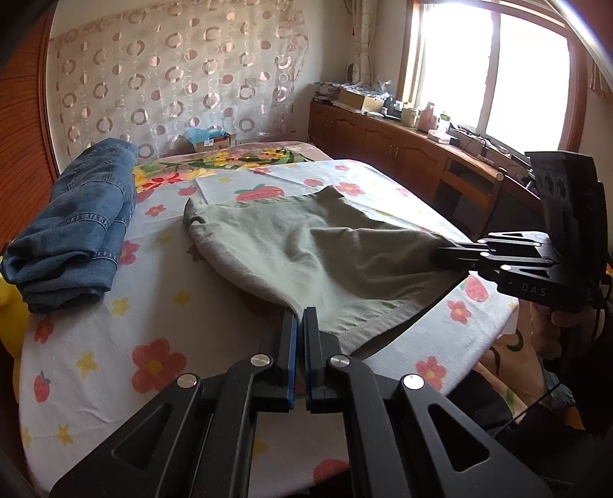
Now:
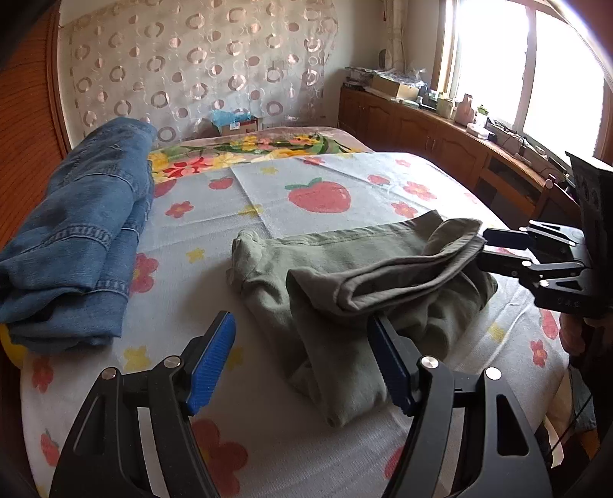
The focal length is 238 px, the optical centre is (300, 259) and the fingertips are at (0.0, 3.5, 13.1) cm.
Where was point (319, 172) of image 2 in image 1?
[264, 180]
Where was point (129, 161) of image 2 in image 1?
[119, 173]
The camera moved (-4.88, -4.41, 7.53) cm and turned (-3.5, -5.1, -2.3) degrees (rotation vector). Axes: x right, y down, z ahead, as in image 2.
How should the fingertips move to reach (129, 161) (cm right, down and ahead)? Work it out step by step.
Same point in image 1: (119, 173)
Lens distortion: too large to triangulate
Depth ≈ 17.3 cm
Right of the camera ≈ -16.8 cm
Down from the camera ≈ -9.6 cm
From the fingertips = (right, down, depth) − fingertips = (-16.8, -9.6, 17.3) − (0.0, 3.5, 13.1) = (-16.8, -13.1, 4.2) cm
Would the fingertips close on that exact spot? no
